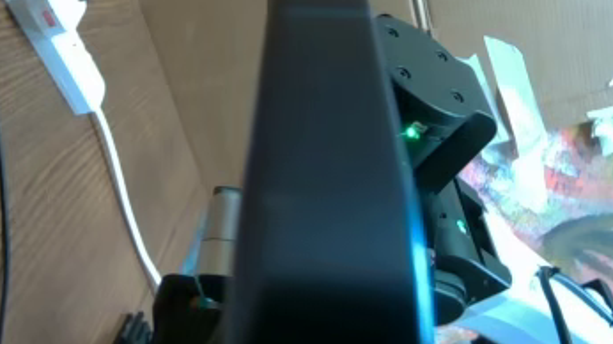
measured distance the socket at <45, 11> to the surface at <560, 116>: 0.815 metres
camera depth of the socket at <45, 11>: 0.537 metres
the surface at <133, 112> depth value: 0.795 metres
depth margin the surface at <496, 86> over the surface at <0, 270>: 0.497 metres
